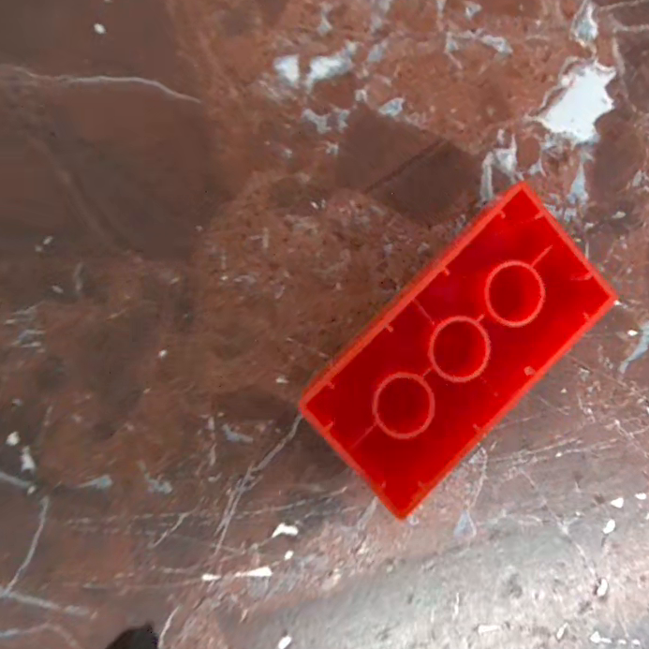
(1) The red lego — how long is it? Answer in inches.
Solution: 2.5 in
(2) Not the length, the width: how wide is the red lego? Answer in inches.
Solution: 1.3 in
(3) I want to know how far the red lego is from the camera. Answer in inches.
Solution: 5.2 in
